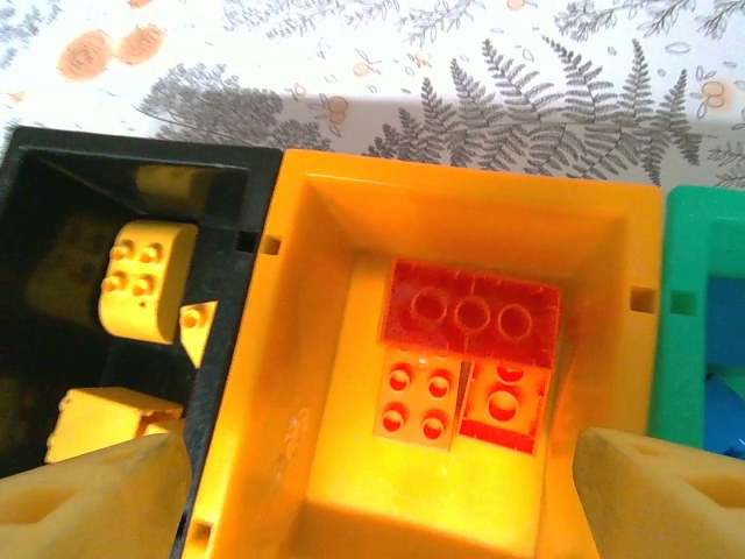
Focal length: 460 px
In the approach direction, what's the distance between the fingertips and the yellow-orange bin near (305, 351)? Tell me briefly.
Still 7.6 cm.
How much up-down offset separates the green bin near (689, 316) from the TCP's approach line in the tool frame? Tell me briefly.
Should be 1.2 cm up.
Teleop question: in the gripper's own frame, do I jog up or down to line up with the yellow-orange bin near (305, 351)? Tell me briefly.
Move down.
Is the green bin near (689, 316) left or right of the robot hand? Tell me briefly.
Right, judging by the image.
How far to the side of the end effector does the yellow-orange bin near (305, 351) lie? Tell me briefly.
About 2.7 cm to the left, I think.
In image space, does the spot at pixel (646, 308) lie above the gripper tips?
Yes.
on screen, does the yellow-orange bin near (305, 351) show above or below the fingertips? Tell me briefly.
In the image, the yellow-orange bin near (305, 351) is above the fingertips.
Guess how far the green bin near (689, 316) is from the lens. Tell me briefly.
12.1 cm from the camera.
